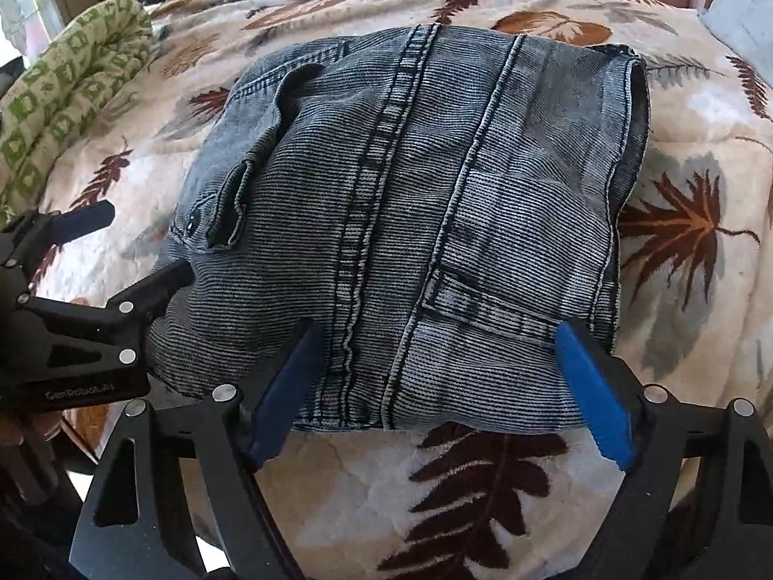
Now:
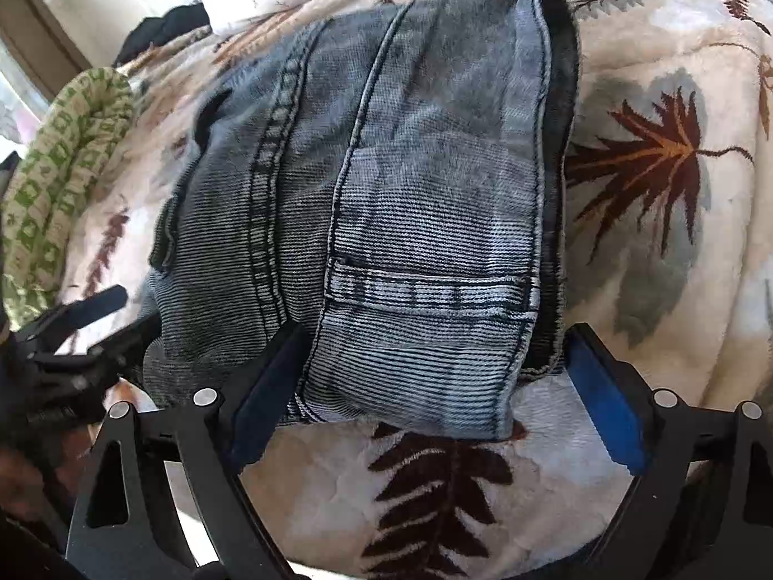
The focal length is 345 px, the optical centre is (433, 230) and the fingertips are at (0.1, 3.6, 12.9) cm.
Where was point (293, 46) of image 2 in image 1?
[405, 44]
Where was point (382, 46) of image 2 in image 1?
[502, 74]
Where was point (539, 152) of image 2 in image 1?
[607, 210]
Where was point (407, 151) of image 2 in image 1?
[527, 191]
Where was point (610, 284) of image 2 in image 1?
[643, 327]
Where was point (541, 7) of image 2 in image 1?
[630, 79]
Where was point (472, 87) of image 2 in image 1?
[568, 137]
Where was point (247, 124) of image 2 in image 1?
[355, 110]
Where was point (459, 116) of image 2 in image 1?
[558, 163]
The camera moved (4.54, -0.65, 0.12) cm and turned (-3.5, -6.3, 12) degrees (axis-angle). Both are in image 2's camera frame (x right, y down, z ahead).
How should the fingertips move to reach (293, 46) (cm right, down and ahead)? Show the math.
Match in image 1: (405, 44)
Lens distortion: too large to triangulate
Depth: about 12.5 cm
Right of the camera: about -6.1 cm
Down from the camera: about -8.0 cm
From the fingertips = (right, down, depth) - fingertips = (-6.1, -8.0, 12.5) - (0.1, 3.6, 12.9) = (-6.2, -11.6, -0.4) cm
Between the fingers? no
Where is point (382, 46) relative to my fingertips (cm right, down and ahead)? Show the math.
Match in image 1: (502, 74)
Lens distortion: too large to triangulate
Depth: about 12.0 cm
Right of the camera: about -2.0 cm
Down from the camera: about -7.2 cm
From the fingertips = (right, down, depth) - fingertips = (-2.0, -7.2, 12.0) - (0.1, 3.6, 12.9) = (-2.1, -10.8, -0.9) cm
Between the fingers? no
